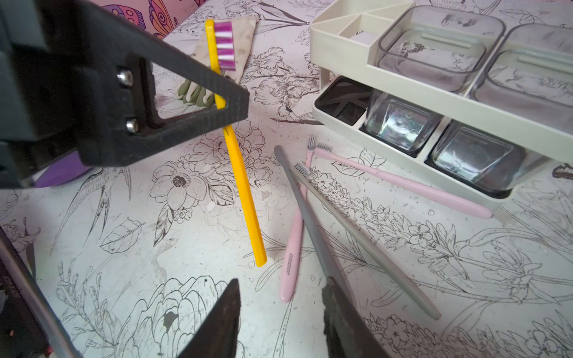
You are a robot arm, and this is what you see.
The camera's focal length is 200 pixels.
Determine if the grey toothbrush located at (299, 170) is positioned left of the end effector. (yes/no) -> No
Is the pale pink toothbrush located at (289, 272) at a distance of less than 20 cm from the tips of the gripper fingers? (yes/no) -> Yes
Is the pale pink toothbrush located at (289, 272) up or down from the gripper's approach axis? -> Down
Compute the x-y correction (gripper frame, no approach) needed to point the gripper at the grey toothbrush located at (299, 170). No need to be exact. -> Right 2 cm / down 2 cm
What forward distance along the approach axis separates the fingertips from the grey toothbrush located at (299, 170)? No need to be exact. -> 17 cm
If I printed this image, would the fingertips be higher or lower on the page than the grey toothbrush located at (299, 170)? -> Lower
